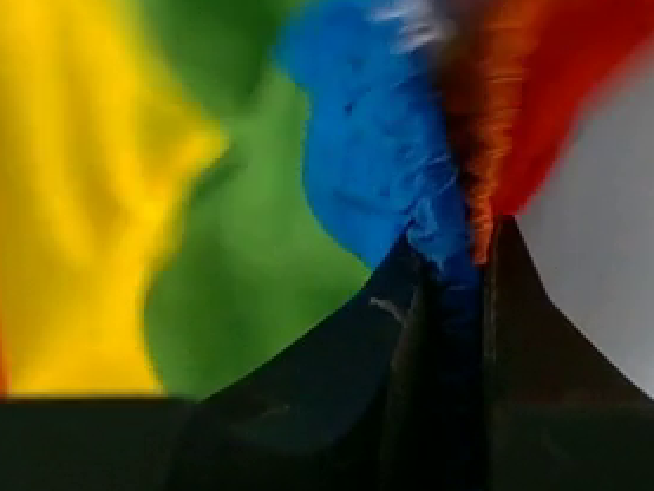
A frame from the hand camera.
Could you tell me how far apart point (423, 253) and point (223, 64) really are?
A. 0.11 m
B. 0.05 m
A
Find the distance between point (629, 12) and the camera.
A. 0.17 m
B. 0.12 m
C. 0.08 m
A
Please estimate how far point (633, 239) lies from point (128, 88).
A. 0.09 m
B. 0.13 m
C. 0.04 m
D. 0.06 m
B
How far is point (352, 341) from me, looking through this camera?
A. 0.04 m
B. 0.01 m
C. 0.10 m
D. 0.02 m
C
Camera-wise, point (423, 253) or point (223, 64), which is closer?
A. point (223, 64)
B. point (423, 253)
B
